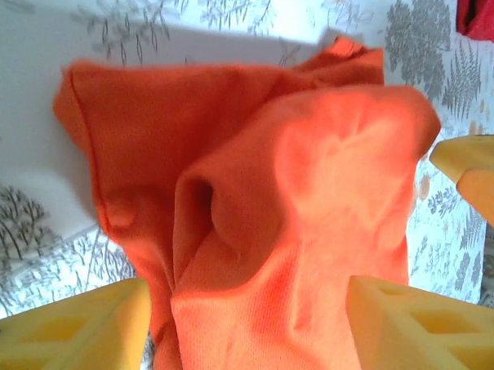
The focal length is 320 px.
How far does the arm still need to advance before the fingertips are even with the orange cloth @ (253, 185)? Answer in inches. Return JSON. -> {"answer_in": 1}
In the gripper's frame of reference, is the orange cloth up or down from the jaws' axis, and how much? Answer in inches. Return JSON. Count down as positive. -> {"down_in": -1}
